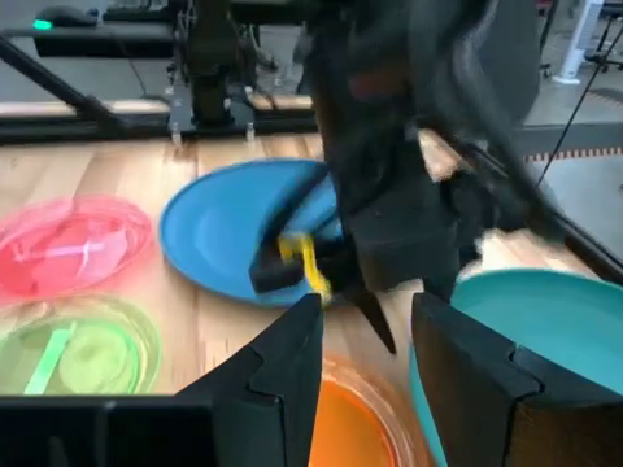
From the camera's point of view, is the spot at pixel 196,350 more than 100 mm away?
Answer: Yes
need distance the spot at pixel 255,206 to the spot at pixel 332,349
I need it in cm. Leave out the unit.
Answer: 20.6
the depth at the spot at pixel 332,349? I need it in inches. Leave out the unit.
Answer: 12.5
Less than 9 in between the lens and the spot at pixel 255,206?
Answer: No
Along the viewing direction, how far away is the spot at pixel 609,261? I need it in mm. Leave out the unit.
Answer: 400
